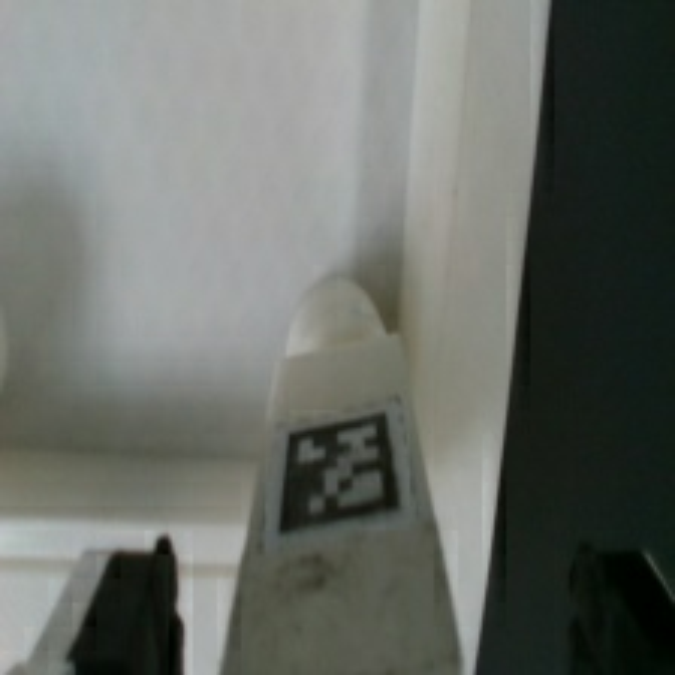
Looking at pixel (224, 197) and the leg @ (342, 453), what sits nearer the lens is the leg @ (342, 453).
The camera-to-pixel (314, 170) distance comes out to 14.4 centimetres.
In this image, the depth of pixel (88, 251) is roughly 14.1 centimetres.
